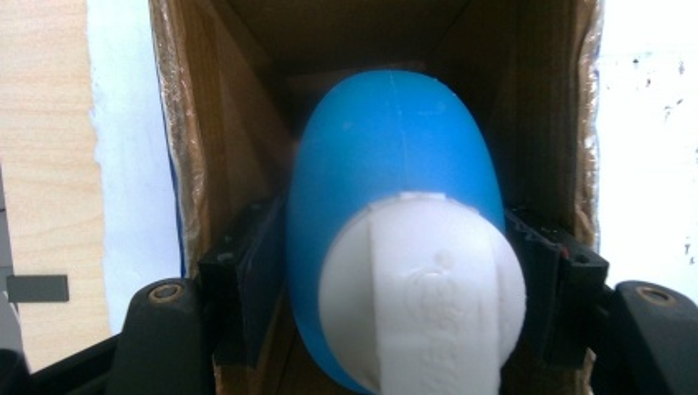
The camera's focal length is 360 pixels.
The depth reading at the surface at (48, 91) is 10.1 inches.
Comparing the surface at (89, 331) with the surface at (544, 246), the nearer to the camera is the surface at (544, 246).
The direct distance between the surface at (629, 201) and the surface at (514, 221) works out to 9.1 inches.
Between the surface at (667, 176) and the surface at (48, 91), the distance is 17.5 inches.
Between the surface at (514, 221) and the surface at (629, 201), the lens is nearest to the surface at (514, 221).
